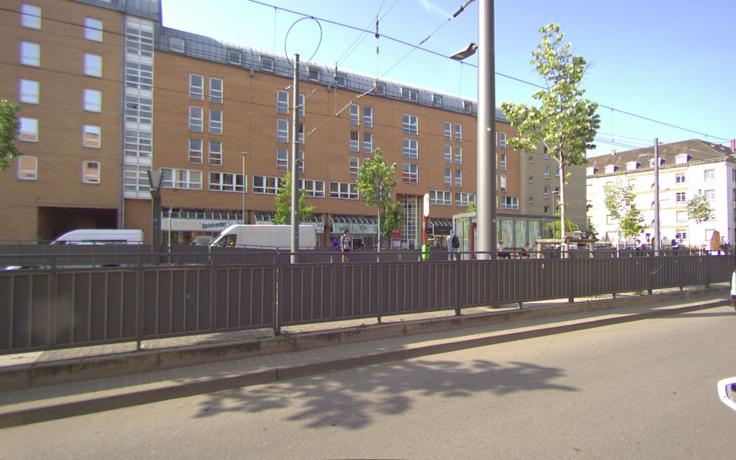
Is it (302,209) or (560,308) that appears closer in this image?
(560,308)

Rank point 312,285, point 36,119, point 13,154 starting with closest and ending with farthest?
point 312,285 < point 13,154 < point 36,119

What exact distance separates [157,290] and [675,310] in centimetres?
933

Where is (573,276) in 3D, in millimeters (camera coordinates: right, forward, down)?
(3943, 7330, 821)

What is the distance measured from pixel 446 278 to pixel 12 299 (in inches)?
197

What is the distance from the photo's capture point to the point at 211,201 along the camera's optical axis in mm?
33950

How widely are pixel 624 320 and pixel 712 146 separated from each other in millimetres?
82909

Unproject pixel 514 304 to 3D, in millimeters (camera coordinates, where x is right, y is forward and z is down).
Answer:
(2586, 6806, 1235)

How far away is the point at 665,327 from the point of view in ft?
21.5

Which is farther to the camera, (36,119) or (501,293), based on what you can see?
(36,119)

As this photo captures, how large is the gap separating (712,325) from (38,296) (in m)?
9.63

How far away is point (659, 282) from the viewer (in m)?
8.97

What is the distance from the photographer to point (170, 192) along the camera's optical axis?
32.5 metres

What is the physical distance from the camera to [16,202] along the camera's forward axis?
2787cm

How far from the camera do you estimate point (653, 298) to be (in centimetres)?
855

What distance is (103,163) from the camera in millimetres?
30361

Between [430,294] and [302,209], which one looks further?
[302,209]

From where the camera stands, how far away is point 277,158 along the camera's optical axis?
38.8 meters

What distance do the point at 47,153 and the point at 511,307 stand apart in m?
35.7

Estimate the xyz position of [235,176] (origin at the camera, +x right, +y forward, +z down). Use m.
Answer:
(-14.21, 39.81, -5.68)

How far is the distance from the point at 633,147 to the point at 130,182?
86.5 m

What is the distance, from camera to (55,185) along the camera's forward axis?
2890 cm

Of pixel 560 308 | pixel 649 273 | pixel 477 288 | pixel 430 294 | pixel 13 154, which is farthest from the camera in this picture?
pixel 13 154
